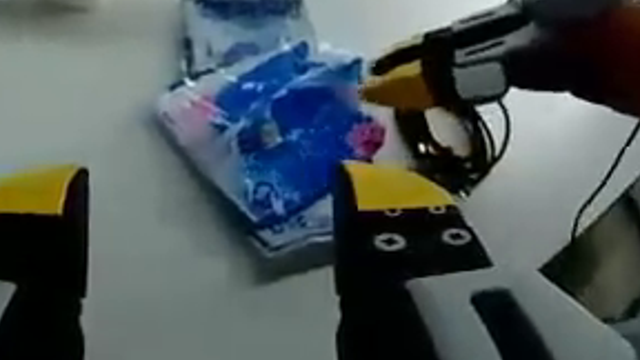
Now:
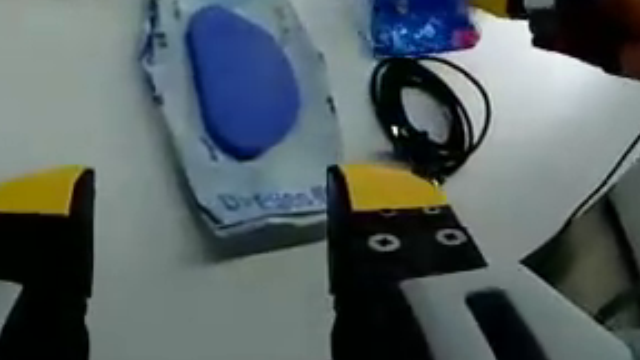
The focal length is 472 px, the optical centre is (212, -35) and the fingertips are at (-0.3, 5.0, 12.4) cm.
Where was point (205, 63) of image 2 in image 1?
[236, 97]
